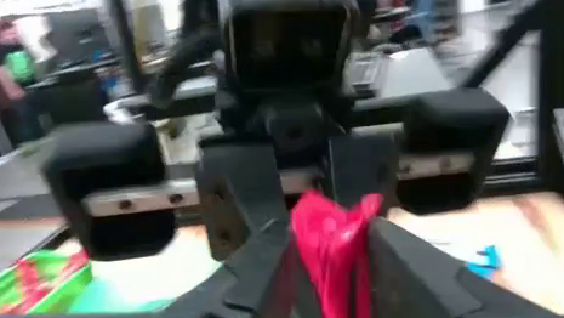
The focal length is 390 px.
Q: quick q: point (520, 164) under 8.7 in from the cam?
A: No.
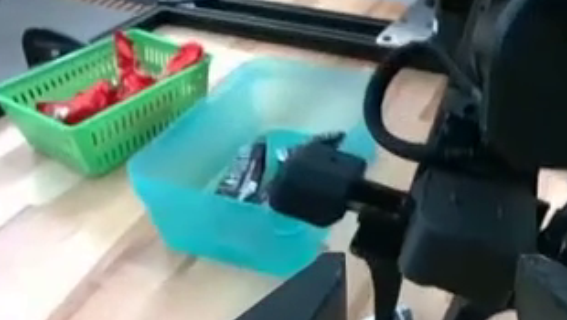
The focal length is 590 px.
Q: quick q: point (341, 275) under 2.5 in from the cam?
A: No.
